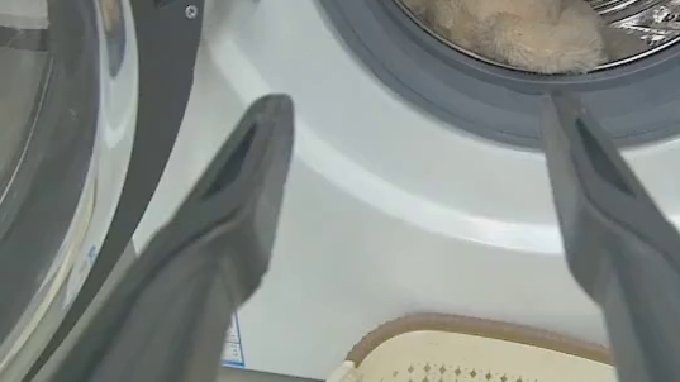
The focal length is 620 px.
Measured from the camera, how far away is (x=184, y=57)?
0.376m

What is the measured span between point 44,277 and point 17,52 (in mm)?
103

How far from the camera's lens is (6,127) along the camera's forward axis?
0.317 m

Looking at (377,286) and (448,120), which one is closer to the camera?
(448,120)

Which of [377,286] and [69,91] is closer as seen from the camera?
[69,91]

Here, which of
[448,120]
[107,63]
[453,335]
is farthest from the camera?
[453,335]

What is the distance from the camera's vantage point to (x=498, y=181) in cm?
46.0

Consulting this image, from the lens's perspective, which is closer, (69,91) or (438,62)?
(69,91)

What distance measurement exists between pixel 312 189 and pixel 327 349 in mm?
191

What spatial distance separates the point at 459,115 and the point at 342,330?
24.5 cm

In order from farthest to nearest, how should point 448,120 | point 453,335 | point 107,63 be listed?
point 453,335 → point 448,120 → point 107,63

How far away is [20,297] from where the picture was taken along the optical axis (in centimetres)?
28.4

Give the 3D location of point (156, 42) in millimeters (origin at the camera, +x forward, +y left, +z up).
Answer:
(355, 100, 83)

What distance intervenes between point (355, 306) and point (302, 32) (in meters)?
0.250

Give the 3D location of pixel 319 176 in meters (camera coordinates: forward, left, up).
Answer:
(0.477, 0.014, 0.012)

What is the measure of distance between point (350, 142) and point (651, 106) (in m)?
0.220

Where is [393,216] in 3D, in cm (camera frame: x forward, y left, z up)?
(48.2, -4.1, -2.0)

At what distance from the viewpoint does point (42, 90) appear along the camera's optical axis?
306 mm

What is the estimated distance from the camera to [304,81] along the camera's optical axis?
0.449 meters

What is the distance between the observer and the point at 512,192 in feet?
1.515

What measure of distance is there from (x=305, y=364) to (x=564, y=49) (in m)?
0.383

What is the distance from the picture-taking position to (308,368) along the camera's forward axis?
0.631 m

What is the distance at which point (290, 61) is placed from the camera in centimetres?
44.1
